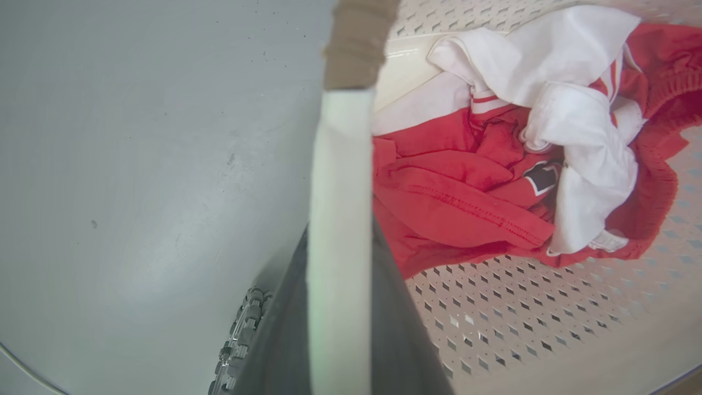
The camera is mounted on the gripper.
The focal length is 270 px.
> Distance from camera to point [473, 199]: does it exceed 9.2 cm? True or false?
true
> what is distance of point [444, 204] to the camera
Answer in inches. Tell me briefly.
From where the picture was taken, point [444, 204] is about 8.6 in away.
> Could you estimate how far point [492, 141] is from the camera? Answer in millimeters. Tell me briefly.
The camera is separated from point [492, 141] by 224 mm.
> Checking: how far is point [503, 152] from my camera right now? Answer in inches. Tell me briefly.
The camera sees point [503, 152] at a depth of 8.7 in.
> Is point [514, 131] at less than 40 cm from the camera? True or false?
true
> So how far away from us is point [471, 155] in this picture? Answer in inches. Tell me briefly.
From where the picture was taken, point [471, 155] is about 8.8 in away.
